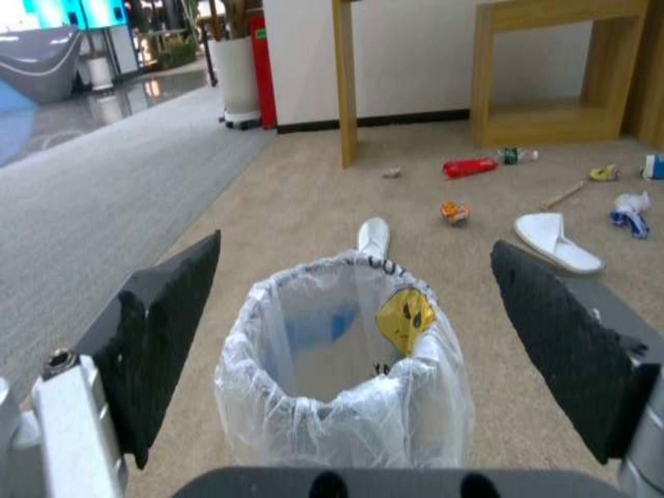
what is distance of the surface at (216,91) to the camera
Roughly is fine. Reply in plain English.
Looks like 14 ft.

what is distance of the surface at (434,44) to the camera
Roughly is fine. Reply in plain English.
Looks like 6 ft.

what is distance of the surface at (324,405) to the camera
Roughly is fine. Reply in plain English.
Looks like 1 ft.

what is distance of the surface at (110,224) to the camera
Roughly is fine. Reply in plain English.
Looks like 5 ft.

